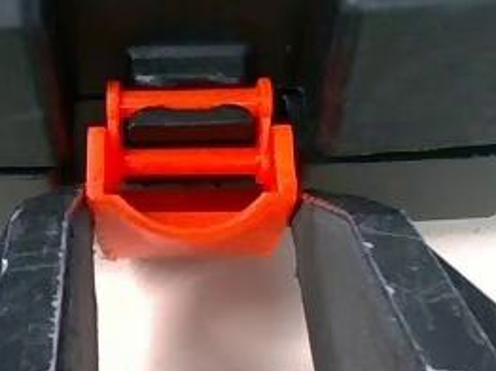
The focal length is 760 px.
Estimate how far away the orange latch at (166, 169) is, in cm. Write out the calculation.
Real size ≈ 2.8 cm
Opposite edges: (87, 170), (294, 168)
Size in the image = √((294 - 87)² + (170 - 168)²) = 207 px
Depth = focal length × real size / size in the image = 760 × 2.8 / 207 = 10.3 cm
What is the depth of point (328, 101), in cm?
9.4
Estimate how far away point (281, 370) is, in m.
0.130
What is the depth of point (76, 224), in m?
0.095
